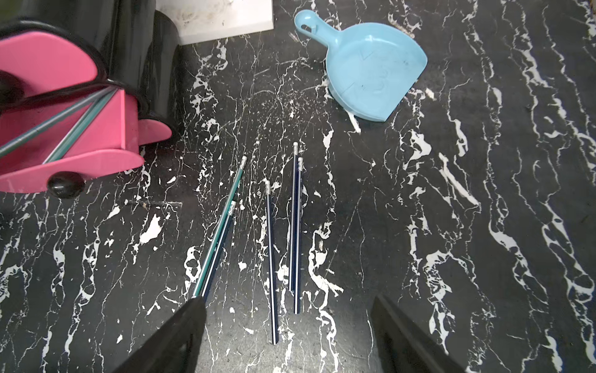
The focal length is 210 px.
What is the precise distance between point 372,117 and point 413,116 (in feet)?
0.20

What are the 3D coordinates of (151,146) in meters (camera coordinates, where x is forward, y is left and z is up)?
(0.344, 0.228, 0.065)

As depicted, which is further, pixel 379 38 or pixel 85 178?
pixel 379 38

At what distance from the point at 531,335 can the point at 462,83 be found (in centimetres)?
29.7

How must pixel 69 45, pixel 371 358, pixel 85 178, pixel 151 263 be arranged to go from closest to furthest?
1. pixel 69 45
2. pixel 371 358
3. pixel 85 178
4. pixel 151 263

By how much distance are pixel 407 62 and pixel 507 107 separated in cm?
14.5

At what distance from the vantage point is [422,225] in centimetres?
26.0

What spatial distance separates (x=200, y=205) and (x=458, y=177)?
13.91 inches

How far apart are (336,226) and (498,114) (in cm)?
26.4

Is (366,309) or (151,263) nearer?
(366,309)

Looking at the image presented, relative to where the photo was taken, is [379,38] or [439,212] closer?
[439,212]

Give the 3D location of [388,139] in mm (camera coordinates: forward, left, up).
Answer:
(294, -141, 65)

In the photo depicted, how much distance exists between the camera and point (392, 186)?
10.90 inches

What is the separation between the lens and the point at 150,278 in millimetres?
288

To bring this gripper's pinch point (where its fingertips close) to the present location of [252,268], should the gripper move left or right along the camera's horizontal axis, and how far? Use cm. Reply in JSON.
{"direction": "left", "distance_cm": 4.8}

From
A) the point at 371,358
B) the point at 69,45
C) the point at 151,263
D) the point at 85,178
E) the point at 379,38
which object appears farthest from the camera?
the point at 379,38

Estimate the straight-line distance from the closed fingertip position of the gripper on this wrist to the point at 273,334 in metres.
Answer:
0.19

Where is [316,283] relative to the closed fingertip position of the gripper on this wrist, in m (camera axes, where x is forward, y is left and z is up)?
(0.164, -0.033, -0.058)

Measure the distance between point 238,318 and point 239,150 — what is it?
21.5 cm

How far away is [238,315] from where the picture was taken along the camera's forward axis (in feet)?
0.86

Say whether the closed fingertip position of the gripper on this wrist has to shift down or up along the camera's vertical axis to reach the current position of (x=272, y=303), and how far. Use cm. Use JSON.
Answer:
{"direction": "down", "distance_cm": 7.9}

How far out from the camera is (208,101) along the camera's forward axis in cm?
35.4

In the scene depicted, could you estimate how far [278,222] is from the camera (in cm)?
28.4

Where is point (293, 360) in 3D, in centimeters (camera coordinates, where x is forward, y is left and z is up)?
(24.1, -0.5, -18.4)

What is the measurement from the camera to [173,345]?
68 millimetres

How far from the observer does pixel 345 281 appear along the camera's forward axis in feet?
0.84

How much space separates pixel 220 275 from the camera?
0.907ft
